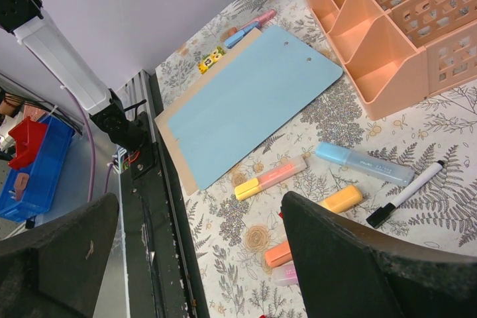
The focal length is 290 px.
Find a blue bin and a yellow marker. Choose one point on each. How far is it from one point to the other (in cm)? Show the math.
Blue bin: pixel (14, 210), depth ≈ 83.3 cm
Yellow marker: pixel (346, 198), depth ≈ 35.1 cm
Difference in the image plane ≈ 73.4 cm
Depth difference = 83.3 − 35.1 = 48.2 cm
Total distance = √(difference in the image plane² + depth difference²) = √(73.4² + 48.2²) = 87.8 cm
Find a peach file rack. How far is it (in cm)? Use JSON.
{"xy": [404, 43], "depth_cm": 33.3}
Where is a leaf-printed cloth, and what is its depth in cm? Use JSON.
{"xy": [422, 136], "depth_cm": 34.7}
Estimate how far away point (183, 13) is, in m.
0.80
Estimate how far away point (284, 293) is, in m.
0.36
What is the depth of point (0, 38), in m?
0.74
